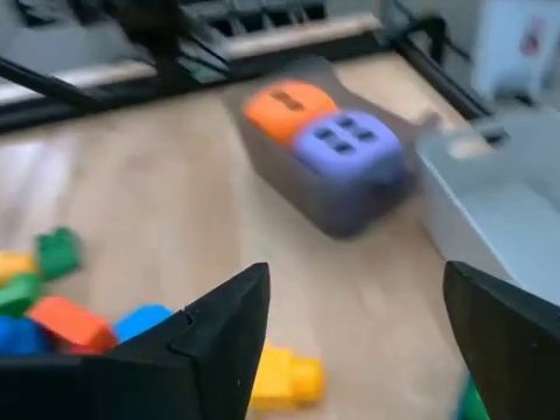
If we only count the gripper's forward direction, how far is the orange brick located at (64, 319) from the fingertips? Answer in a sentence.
The fingertips would draw level with the orange brick located at (64, 319) after a forward move of 14.4 centimetres.
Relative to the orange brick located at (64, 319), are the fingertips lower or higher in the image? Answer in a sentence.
In the image, the fingertips appear higher than the orange brick located at (64, 319).
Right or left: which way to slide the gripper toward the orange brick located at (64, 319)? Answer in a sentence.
Horizontally, the orange brick located at (64, 319) is offset from the gripper to the left.
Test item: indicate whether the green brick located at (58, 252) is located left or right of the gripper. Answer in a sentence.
To center on the green brick located at (58, 252), the arm must translate left.
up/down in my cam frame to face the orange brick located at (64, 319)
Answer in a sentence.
To point right at the orange brick located at (64, 319), the image-frame shift for the gripper is down.
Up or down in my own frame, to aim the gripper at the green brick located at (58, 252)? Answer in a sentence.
To aim directly at the green brick located at (58, 252), the end effector must shift, in its own frame, down.
